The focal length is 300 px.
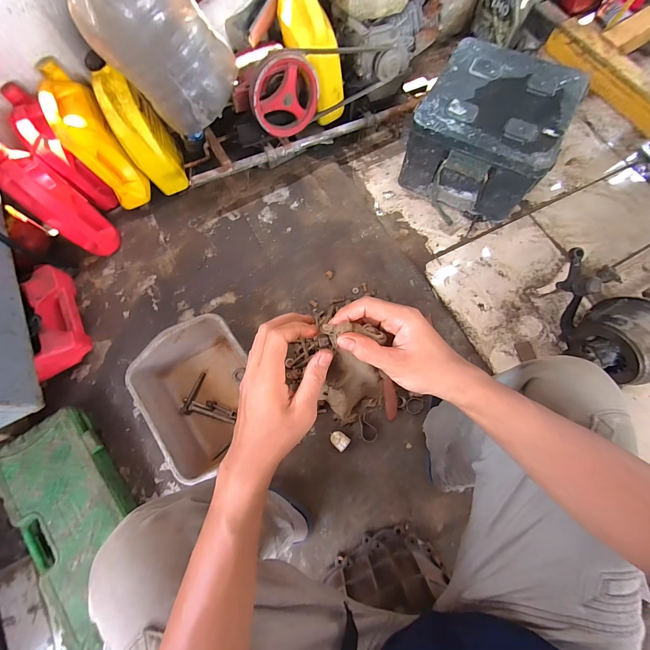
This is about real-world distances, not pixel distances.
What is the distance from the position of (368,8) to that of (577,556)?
1119 mm

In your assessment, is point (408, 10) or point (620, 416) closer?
point (620, 416)

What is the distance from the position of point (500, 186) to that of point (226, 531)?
962mm

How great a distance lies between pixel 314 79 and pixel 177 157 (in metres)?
0.497

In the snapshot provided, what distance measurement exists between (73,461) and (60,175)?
741 millimetres

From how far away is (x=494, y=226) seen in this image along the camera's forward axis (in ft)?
3.060

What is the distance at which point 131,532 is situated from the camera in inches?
11.79

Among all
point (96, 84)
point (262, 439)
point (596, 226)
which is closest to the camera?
point (262, 439)

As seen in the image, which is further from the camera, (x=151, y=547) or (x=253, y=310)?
(x=253, y=310)

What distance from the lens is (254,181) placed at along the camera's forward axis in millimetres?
1002

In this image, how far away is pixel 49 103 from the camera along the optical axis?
695 mm

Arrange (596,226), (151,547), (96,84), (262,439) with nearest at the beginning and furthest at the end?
(262,439), (151,547), (96,84), (596,226)

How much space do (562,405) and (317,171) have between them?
934 millimetres

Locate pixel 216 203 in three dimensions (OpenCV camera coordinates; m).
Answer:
(-0.358, -0.401, 0.982)

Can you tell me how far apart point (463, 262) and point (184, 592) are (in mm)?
934

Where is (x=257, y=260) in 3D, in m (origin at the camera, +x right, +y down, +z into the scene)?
(-0.206, -0.197, 0.911)

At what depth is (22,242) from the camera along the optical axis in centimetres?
84.5

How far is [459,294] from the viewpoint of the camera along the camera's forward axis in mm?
868

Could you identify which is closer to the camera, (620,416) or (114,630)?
(114,630)

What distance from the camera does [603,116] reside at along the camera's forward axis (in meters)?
1.011

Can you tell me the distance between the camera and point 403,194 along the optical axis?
38.49 inches

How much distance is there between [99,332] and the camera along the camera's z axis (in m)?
0.874

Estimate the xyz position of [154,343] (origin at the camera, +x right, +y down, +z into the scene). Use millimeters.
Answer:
(-408, 44, 713)
